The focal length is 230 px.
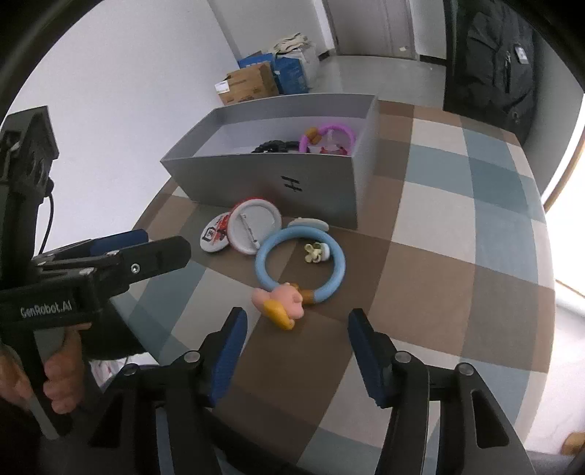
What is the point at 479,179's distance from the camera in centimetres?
14.7

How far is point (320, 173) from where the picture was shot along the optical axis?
0.123m

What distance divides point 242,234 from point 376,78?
1.744m

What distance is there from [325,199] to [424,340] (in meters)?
0.106

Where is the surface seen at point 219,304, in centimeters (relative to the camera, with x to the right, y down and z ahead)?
(-5.7, 3.6, 15.4)

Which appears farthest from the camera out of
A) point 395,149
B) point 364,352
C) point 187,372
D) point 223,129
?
point 223,129

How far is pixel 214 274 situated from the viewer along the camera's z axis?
0.168 meters

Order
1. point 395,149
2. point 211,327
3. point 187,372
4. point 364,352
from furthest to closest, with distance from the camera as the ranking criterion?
point 395,149 > point 211,327 > point 364,352 > point 187,372

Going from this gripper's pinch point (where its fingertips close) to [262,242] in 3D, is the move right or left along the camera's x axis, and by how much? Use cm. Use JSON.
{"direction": "left", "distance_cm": 2.6}

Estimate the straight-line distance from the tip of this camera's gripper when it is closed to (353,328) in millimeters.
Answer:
36

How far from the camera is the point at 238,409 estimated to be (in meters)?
0.112

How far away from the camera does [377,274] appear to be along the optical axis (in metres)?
0.136

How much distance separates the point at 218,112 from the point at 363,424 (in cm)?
31.0

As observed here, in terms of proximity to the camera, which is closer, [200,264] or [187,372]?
[187,372]

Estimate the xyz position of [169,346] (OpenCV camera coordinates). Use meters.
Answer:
(-0.101, 0.072, 0.145)

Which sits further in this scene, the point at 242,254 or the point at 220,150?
the point at 220,150

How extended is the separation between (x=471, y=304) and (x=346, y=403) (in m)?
0.096

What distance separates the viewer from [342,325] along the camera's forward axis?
0.415 feet

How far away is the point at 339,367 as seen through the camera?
0.114 meters

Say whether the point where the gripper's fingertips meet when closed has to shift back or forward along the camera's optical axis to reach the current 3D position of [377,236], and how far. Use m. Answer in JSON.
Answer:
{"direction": "forward", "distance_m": 0.020}

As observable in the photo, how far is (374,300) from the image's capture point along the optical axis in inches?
5.05

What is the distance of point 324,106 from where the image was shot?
0.555ft

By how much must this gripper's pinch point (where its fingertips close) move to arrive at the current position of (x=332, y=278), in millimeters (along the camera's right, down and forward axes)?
(19, -22, 6)

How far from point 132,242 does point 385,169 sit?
9.23 inches

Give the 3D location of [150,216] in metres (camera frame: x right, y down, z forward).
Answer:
(-0.187, -0.047, 0.239)

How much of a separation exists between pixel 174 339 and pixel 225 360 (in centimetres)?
9.9
